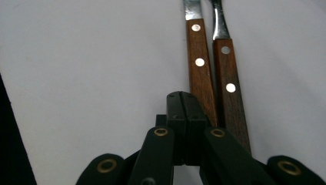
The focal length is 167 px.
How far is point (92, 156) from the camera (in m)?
0.106
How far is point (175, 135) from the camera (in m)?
0.072
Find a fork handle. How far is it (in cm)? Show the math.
Pixel: (230, 81)
Edge pixels: (218, 98), (241, 94)
Size in the image = √((241 − 218)² + (98 − 94)²) = 23 px
Actual size ≈ 1.4 cm
Depth = focal length × actual size ÷ size in the image = 167 × 1.4 ÷ 23 = 10.2 cm
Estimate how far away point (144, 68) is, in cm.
12.1
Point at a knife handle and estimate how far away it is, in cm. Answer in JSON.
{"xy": [200, 65], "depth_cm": 10.9}
